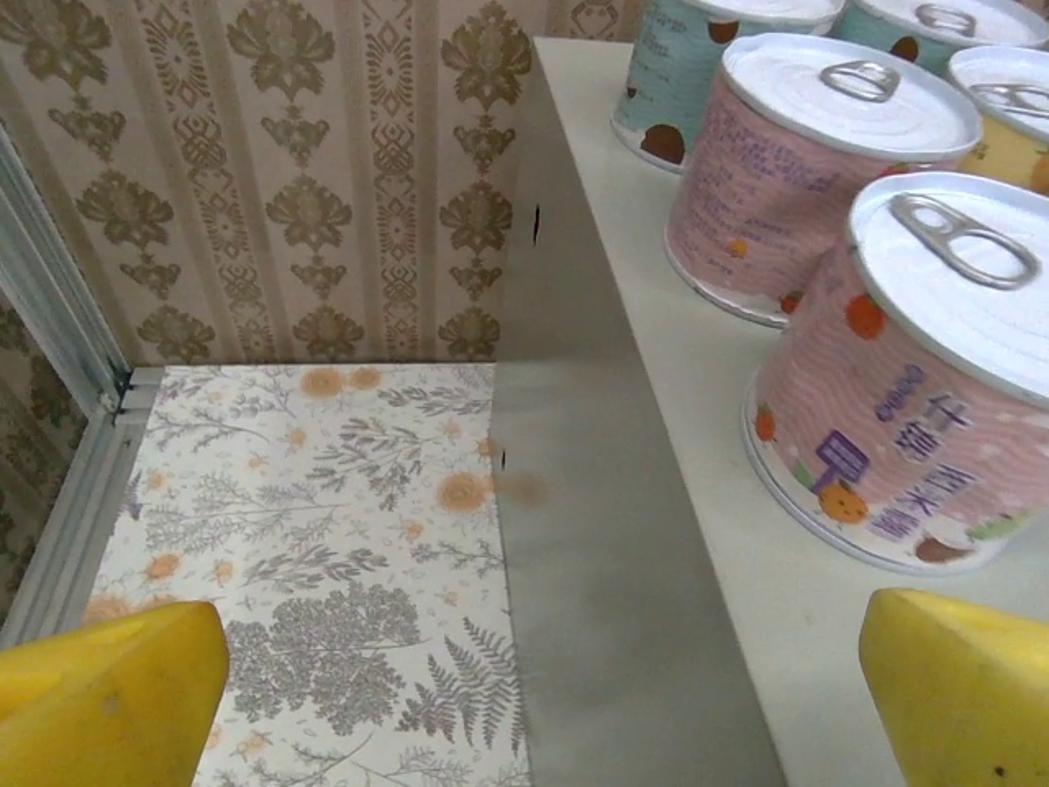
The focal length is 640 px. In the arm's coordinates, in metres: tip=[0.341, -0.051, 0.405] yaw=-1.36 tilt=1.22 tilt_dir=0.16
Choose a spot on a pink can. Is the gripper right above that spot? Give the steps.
Pink can: pixel (918, 394)
Where the gripper would land: below the image
Gap right in the image ≈ 0.072 m
Gap up in the image ≈ 0.044 m
Image right, in the arm's axes = (cos(yaw), sin(yaw)) = (cos(-1.36), sin(-1.36)) = (0.209, -0.978)
Image up, in the arm's axes = (-sin(yaw), cos(yaw)) = (0.978, 0.209)
Move = gap right * image right + gap up * image up = 0.072 * (0.209, -0.978) + 0.044 * (0.978, 0.209) = (0.058, -0.061) m
Target = tip + move = (0.341, -0.051) + (0.058, -0.061) = (0.399, -0.112) m
Length of the move = sqrt(0.058^2 + (-0.061)^2) = 0.084 m
Lined up (within 0.02 m)? 0.084 >= 0.02, so no
